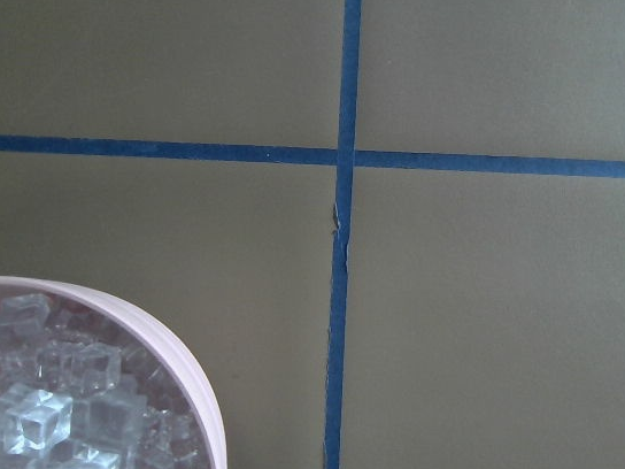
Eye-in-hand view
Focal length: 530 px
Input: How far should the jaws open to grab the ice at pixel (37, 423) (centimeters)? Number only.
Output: 3.5
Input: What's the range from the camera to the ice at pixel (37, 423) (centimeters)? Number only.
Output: 27.6
